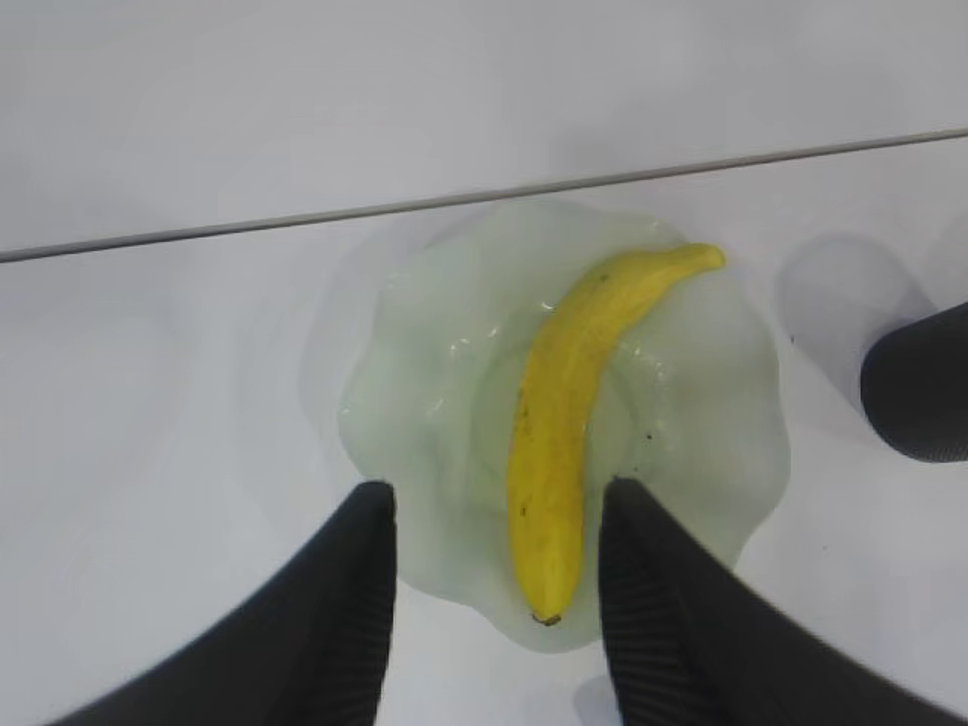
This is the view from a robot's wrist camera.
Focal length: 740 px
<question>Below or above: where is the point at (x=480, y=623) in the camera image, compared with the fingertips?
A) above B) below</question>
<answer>B)</answer>
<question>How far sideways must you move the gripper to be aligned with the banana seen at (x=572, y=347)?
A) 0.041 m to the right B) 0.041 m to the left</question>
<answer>A)</answer>
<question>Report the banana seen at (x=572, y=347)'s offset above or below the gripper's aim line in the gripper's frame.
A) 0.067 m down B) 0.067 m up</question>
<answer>A)</answer>
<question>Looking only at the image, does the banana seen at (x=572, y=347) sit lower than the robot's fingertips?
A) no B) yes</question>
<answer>A)</answer>
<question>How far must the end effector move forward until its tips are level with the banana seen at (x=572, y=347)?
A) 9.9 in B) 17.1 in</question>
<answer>A)</answer>
